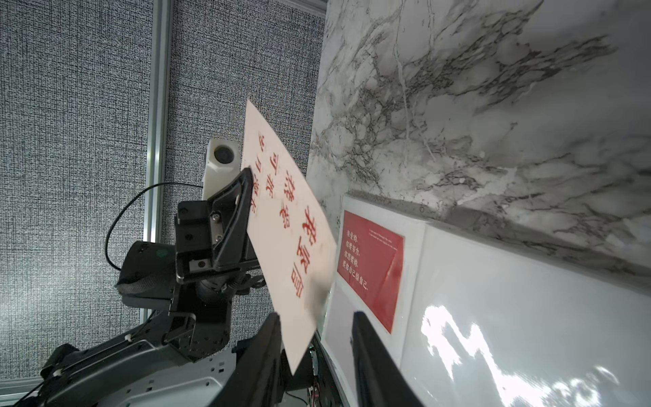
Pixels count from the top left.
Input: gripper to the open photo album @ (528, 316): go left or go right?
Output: right
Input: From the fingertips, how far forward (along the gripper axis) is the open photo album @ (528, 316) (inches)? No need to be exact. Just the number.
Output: 1
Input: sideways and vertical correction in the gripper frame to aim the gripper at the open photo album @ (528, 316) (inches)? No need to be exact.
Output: 5 right / 1 down
